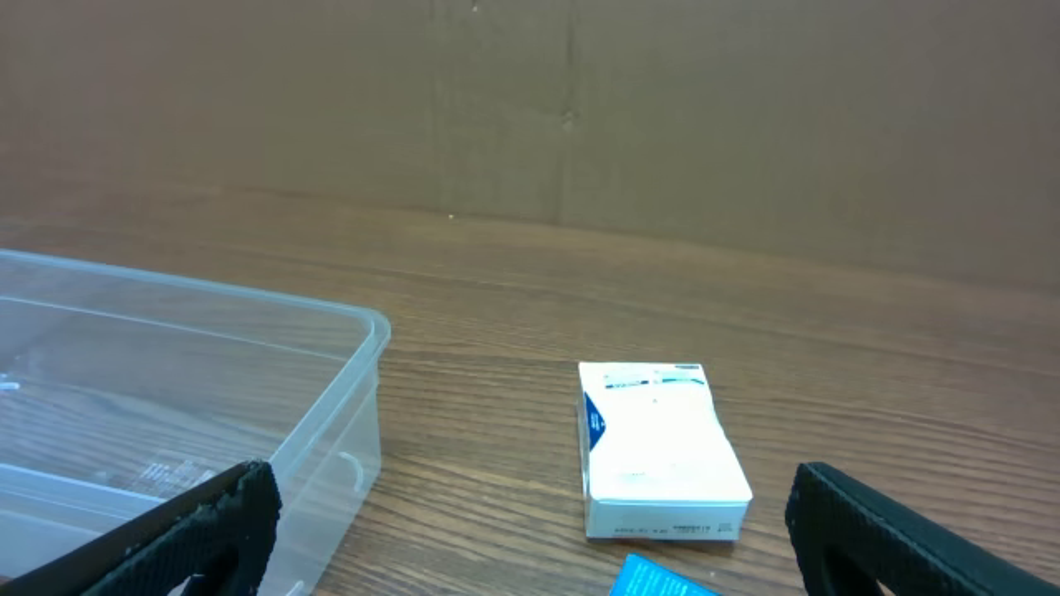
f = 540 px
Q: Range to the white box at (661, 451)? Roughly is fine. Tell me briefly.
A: The estimated depth of the white box at (661, 451) from the camera is 29 cm.
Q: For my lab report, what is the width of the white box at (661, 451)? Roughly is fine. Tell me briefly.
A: The real-world width of the white box at (661, 451) is close to 8 cm.
